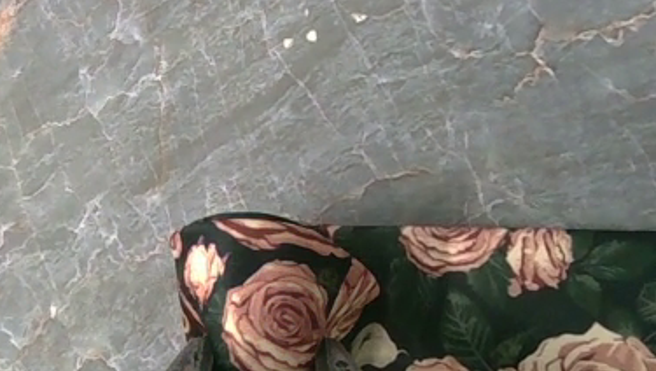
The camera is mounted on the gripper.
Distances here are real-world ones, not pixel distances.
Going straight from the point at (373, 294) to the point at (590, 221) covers 4.5 centimeters.
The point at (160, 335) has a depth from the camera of 20.9 centimeters.
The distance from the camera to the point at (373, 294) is 15.5 centimeters.
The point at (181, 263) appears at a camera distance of 13.6 centimeters.
